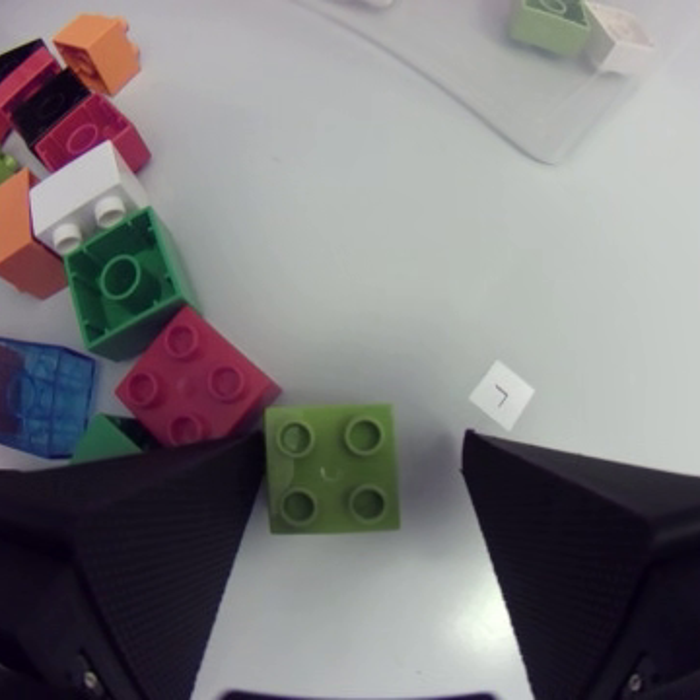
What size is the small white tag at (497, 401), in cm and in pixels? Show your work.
Real size: about 1.5 cm
Edge pixels: (486, 416), (518, 376)
Size in pixels = sqrt((518 - 486)^2 + (416 - 376)^2) = 51 px
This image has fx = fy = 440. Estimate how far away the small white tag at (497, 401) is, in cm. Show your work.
Depth = focal length * real size / size in pixels = 440 * 1.5 / 51 = 12.9 cm
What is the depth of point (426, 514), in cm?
11.7
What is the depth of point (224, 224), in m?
0.14
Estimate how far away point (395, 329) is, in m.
0.13
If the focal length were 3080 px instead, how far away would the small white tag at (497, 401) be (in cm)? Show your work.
Depth = focal length * real size / size in pixels = 3080 * 1.5 / 51 = 90.6 cm
